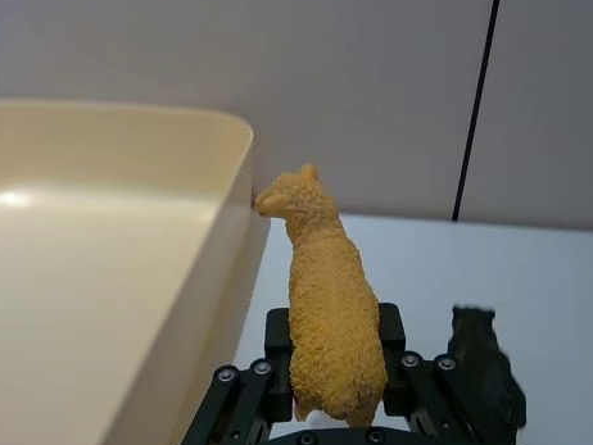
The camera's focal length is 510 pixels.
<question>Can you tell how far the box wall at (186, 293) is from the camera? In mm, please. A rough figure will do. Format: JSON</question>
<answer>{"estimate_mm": 236}</answer>
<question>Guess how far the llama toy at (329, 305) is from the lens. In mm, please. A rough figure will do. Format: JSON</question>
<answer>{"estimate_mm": 157}</answer>
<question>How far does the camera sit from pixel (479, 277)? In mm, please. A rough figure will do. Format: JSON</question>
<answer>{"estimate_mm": 357}</answer>
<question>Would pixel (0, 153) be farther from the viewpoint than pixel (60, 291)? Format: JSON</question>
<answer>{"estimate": true}</answer>
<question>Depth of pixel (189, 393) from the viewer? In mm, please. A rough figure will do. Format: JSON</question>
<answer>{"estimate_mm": 264}</answer>
